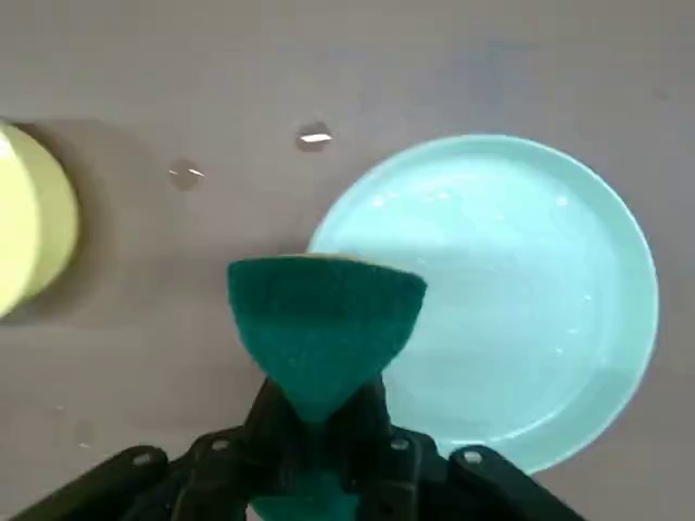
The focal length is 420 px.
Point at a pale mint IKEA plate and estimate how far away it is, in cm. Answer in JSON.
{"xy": [527, 353], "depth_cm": 23.2}
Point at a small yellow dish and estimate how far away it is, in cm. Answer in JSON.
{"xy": [37, 195], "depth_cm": 19.6}
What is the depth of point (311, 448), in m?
0.120
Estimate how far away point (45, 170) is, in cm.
20.9
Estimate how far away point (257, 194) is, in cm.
22.9
